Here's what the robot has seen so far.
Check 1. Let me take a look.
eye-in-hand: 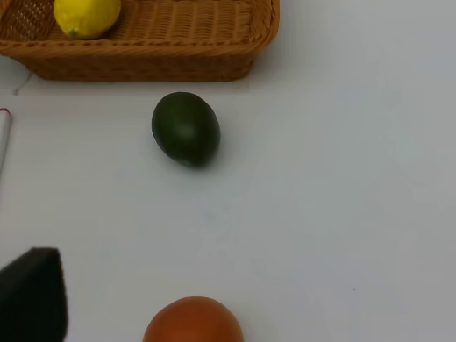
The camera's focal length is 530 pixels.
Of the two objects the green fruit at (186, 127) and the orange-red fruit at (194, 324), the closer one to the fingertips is the orange-red fruit.
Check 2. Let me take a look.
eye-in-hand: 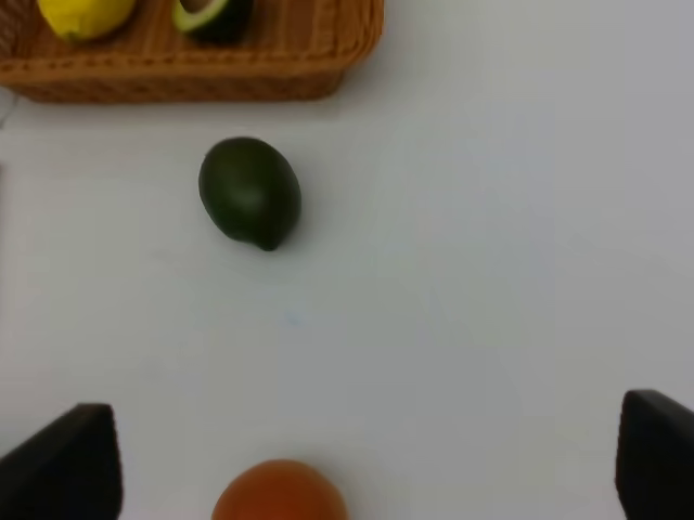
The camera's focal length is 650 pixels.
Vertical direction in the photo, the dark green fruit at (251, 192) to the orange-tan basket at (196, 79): up.
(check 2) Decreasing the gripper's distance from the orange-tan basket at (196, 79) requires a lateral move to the left.
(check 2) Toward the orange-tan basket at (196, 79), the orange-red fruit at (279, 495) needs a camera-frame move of 7.1cm left, 23.6cm up and 13.8cm forward.
